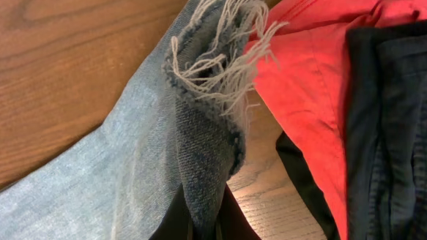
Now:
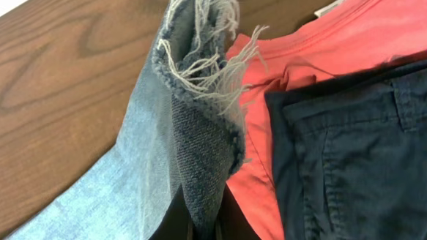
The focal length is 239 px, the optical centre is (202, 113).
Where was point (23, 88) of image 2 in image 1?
out of view
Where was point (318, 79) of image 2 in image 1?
[419, 17]
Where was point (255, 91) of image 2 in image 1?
[333, 27]
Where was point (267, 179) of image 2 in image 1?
[335, 126]
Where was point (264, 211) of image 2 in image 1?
[329, 159]
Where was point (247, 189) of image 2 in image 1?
[315, 134]
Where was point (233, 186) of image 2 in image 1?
[297, 130]
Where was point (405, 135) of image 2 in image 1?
out of view
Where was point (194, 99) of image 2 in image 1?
moved
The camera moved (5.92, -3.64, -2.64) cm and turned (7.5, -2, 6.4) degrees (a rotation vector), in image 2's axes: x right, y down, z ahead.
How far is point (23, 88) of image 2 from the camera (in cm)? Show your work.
Same point in image 1: out of view, so can't triangulate
Depth ≈ 28.2 cm
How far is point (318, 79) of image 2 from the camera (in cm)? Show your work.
Same point in image 1: (419, 17)
Lens distortion: small
Without the rotation = (419, 17) rotated by (-7.5, 2, -6.4) degrees = (413, 26)
Parallax in x = 413 - 318 = 95 px
Pixels from centre = 413 - 202 = 211 px
Depth = (focal length · move right - pixels from centre · move ahead) / parallax = (239 · 5.92 - 211 · (-2.64)) / 95 = (1414.88 - (-557.04)) / 95 = 1971.92 / 95 = 20.8 cm
